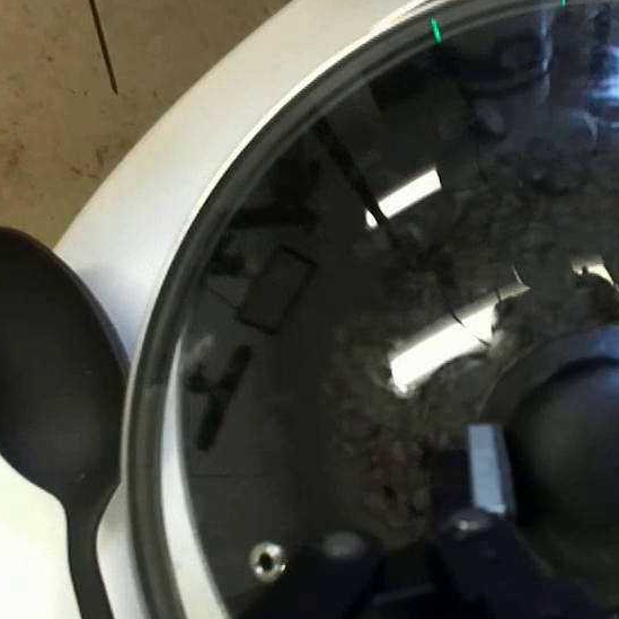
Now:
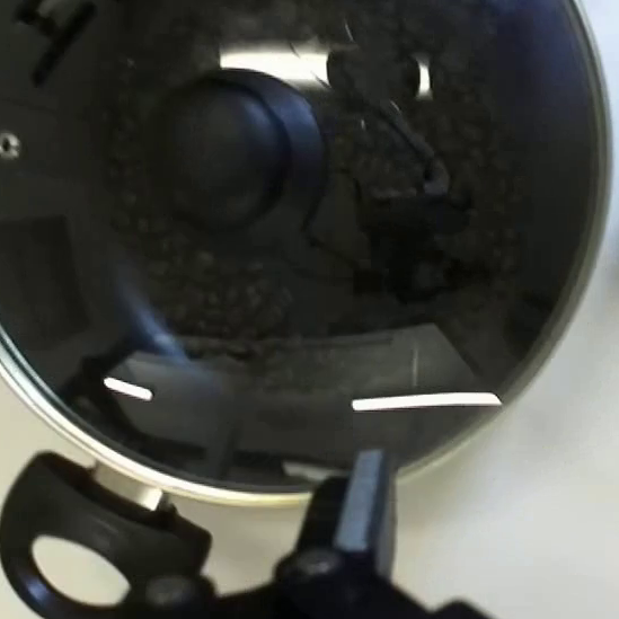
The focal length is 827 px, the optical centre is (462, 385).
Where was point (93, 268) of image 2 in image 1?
hidden
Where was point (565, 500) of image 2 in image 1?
out of view
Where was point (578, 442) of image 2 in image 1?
out of view
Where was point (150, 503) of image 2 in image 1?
out of view
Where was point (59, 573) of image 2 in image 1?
out of view
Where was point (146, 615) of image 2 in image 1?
on the gripper
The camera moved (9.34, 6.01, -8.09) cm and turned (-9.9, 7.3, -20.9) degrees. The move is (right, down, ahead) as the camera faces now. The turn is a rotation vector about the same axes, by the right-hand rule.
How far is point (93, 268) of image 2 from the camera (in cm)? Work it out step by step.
In image 1: hidden, so can't triangulate
Depth ≈ 40.5 cm
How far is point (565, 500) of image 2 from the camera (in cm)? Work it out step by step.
In image 1: out of view, so can't triangulate
Depth ≈ 42.1 cm
